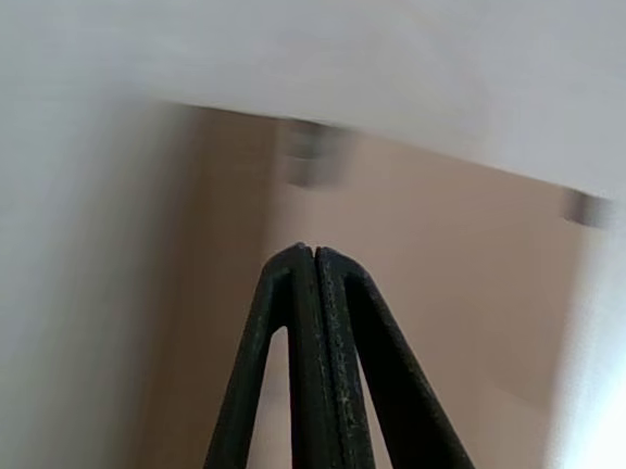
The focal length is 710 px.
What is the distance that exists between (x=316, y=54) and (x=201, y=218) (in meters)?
0.181

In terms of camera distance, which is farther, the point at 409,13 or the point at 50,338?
the point at 409,13

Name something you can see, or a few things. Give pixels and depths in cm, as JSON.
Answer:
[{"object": "shoebox", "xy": [457, 281], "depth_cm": 50.6}]

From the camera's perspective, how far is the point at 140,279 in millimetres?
515

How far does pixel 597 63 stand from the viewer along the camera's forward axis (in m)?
0.884

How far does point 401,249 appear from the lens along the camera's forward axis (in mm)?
479

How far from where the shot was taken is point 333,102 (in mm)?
616

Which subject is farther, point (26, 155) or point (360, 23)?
point (360, 23)

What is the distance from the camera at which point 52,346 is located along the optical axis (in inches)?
18.78

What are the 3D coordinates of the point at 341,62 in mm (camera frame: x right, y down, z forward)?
(22, -143, 615)

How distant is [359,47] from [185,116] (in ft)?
0.605

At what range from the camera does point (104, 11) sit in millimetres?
471

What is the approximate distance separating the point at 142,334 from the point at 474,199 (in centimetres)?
26.3

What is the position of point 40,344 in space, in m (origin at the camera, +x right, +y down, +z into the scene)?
(-0.190, 0.076, 0.472)

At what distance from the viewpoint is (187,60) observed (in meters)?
0.517

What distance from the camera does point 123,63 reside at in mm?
484
